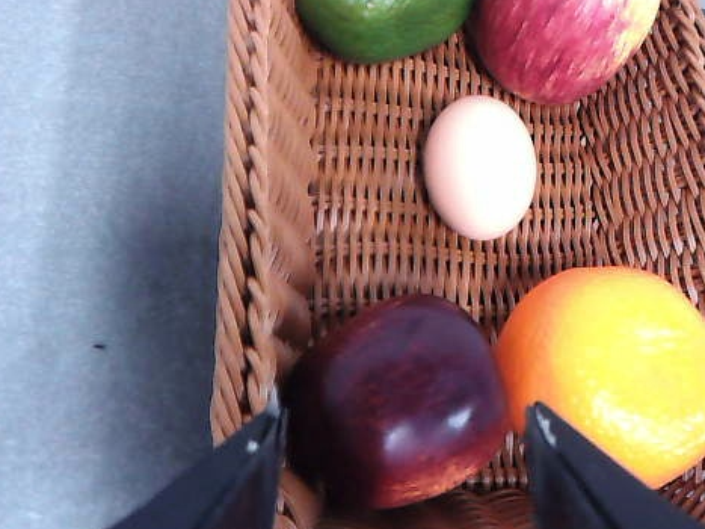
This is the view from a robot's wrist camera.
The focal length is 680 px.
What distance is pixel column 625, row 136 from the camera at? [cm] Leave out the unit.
29.7
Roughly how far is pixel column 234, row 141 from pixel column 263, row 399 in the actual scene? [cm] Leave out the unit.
8.1
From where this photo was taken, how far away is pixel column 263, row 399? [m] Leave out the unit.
0.189
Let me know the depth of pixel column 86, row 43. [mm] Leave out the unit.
289
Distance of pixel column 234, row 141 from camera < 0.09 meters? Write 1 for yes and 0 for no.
0
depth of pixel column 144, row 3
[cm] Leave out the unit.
30.2
